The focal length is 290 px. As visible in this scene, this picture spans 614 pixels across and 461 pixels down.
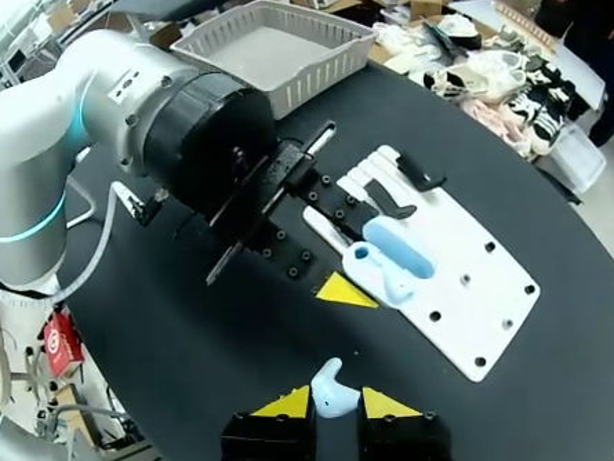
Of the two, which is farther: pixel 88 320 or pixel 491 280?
pixel 88 320

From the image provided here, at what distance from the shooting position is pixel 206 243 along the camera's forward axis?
0.372 meters

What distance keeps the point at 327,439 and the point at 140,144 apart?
0.329 meters

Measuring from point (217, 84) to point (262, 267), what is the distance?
0.246 m

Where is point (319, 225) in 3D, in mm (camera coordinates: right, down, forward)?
(15, -6, 356)

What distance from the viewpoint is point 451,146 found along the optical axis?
0.398m

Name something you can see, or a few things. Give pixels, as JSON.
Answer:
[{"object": "earbud", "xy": [331, 387]}]

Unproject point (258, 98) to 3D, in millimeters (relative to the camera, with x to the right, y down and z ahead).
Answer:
(-27, -72, 145)

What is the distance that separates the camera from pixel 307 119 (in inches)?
17.27

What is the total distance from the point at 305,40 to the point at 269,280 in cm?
52.1

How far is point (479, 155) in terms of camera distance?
390mm

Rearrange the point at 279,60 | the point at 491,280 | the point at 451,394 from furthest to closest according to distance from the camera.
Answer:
the point at 279,60, the point at 491,280, the point at 451,394

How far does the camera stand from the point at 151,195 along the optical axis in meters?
0.418

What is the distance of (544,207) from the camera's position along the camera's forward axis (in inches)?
13.65

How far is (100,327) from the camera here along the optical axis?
0.343m

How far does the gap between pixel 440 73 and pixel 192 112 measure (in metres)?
0.798

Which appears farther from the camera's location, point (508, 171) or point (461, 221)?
point (508, 171)

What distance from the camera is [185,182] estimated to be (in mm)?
141
